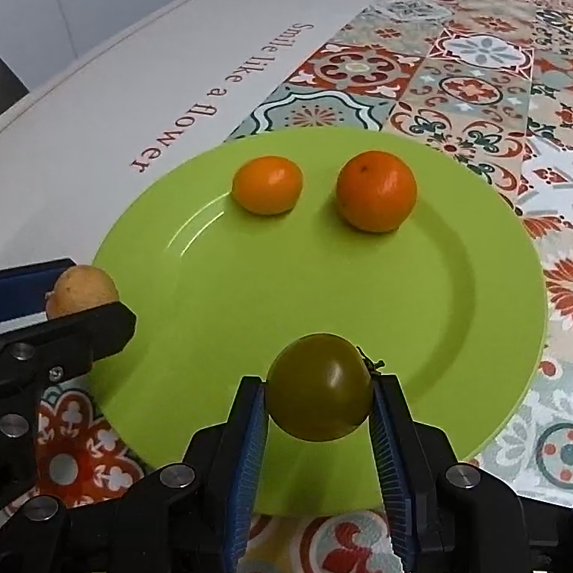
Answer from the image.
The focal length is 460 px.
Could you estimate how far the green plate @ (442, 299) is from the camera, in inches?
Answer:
Somewhere near 8.2 inches.
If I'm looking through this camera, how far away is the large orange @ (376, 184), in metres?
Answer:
The large orange @ (376, 184) sits about 0.217 metres away.
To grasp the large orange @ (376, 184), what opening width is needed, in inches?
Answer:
About 1.6 inches, judging by the image.
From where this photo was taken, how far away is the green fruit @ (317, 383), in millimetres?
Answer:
Maybe 104 millimetres.
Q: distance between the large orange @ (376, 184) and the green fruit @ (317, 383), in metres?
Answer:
Approximately 0.133 metres.
